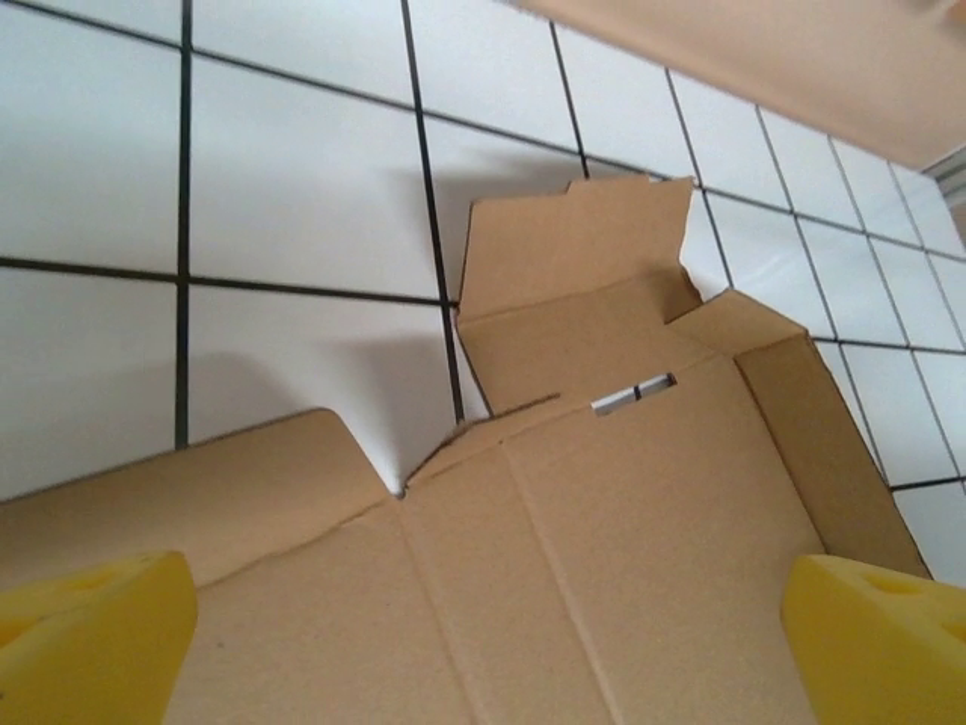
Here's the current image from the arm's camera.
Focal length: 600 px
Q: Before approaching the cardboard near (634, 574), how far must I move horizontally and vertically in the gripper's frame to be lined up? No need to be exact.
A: 6 cm right, then 12 cm down
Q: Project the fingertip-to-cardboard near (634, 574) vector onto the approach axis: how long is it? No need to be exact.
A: ~12 cm
